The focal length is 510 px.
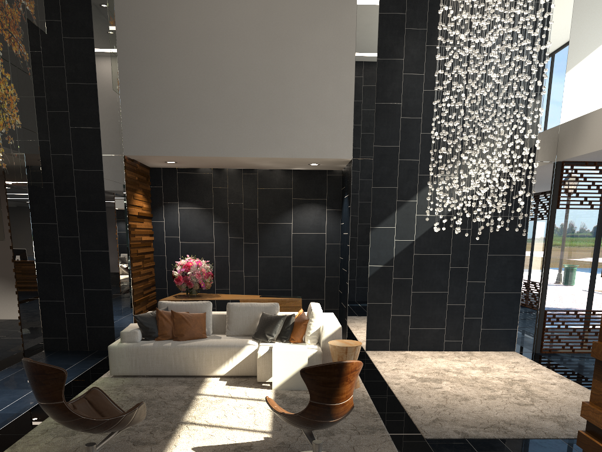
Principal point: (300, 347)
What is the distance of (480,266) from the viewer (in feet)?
24.8

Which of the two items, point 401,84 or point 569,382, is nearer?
point 569,382

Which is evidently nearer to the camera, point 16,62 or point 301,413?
point 301,413

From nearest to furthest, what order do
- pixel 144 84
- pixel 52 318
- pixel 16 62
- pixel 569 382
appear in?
pixel 16 62 → pixel 569 382 → pixel 144 84 → pixel 52 318

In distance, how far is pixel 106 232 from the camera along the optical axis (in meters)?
7.31

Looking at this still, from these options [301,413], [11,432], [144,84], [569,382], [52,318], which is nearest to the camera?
[301,413]

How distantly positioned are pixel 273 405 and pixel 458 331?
4.78 metres

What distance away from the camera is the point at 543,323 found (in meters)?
7.72

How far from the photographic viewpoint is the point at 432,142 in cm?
614

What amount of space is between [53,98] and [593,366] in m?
8.27

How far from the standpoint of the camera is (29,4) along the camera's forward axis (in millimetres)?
5350

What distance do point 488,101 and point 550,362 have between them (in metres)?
3.64

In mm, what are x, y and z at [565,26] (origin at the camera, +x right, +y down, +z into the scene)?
(3602, -4371, 6894)

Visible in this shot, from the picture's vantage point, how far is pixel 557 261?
24.9 ft

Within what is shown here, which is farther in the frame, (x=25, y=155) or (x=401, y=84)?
(x=401, y=84)

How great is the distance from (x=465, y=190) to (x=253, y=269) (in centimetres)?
384

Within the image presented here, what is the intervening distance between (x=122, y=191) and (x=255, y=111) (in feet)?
7.16

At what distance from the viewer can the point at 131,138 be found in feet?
23.1

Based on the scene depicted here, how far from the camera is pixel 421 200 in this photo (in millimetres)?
7337

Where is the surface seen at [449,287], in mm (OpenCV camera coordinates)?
(2234, -908, 7628)

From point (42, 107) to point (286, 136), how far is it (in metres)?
3.34

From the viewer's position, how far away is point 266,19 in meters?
6.77

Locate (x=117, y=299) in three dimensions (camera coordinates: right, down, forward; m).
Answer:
(-2.72, -0.71, 7.52)
